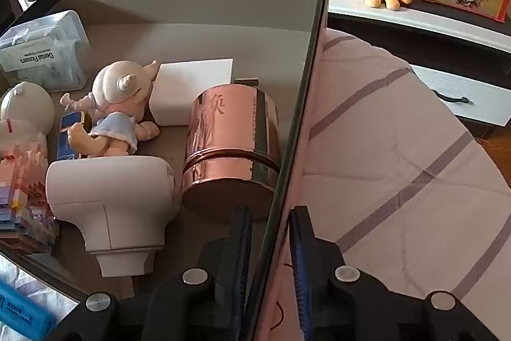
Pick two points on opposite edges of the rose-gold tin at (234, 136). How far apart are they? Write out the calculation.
Physical size ≈ 6.4 cm
Edges: (225, 220), (241, 85)
Size in pixels = √((241 - 225)² + (220 - 85)²) = 136 px
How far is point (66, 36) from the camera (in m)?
0.19
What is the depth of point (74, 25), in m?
0.20
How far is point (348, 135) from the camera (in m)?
0.18
